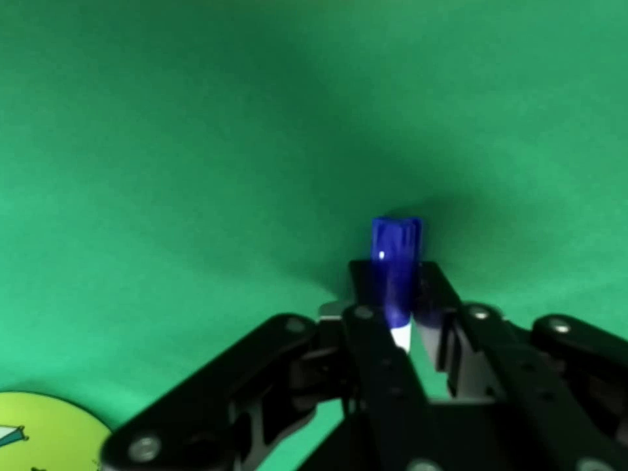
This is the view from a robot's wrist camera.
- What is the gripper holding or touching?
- The gripper is holding a small blue and white object that looks like a capped marker.
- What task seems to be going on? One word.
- Grasping
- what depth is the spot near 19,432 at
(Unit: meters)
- Approximately 0.167 meters.
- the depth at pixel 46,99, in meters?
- 0.149 meters, roughly.
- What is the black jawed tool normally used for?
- Gripping and moving objects
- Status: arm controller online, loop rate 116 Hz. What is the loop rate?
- The loop rate is 116 Hz.
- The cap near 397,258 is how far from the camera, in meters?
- The depth is 0.161 meters.
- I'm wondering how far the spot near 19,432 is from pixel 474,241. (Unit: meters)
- Roughly 0.176 meters in a straight line.
